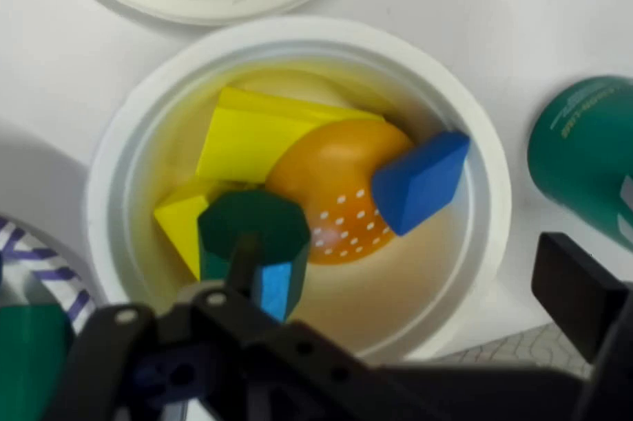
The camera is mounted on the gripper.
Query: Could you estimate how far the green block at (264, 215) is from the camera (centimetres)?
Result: 17.9 cm from the camera.
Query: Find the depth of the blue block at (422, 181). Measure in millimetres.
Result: About 180 mm.
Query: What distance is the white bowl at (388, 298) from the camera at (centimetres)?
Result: The white bowl at (388, 298) sits about 21.9 cm away.
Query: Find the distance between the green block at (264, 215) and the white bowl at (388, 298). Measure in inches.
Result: I get 2.9 in.
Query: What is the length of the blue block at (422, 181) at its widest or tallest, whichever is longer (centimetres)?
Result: About 3.9 cm.
